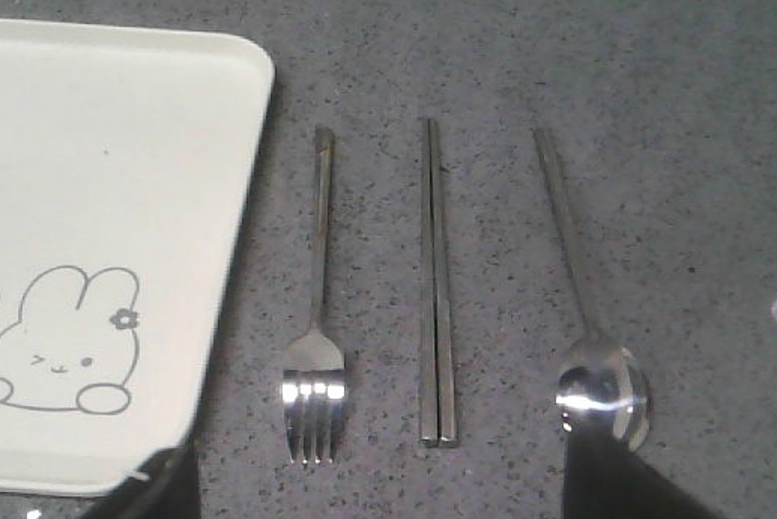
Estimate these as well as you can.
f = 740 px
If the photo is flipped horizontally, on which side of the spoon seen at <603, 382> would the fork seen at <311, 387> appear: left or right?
right

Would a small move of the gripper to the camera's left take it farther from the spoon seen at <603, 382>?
yes

